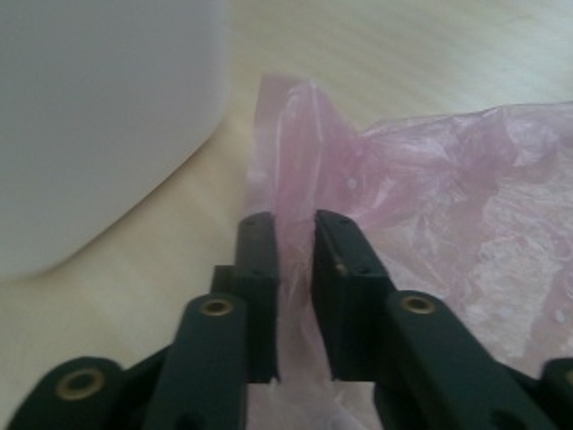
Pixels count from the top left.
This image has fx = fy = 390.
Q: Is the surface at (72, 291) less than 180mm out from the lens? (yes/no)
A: yes
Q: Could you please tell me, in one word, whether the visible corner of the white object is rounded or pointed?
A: Rounded
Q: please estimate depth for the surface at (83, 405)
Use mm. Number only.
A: 50
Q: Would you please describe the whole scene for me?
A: A black two-fingered gripper reaches in from the bottom of the view, with its fingers on either side of a crinkled, translucent pink plastic bag. The bag lies on a light wood-grain surface. Part of a smooth white object with a rounded corner is visible at the upper left.
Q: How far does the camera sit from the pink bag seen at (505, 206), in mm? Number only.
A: 119
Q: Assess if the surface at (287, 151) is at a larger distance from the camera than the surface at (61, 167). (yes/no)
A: yes
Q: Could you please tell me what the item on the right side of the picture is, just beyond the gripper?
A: A pink translucent plastic bag
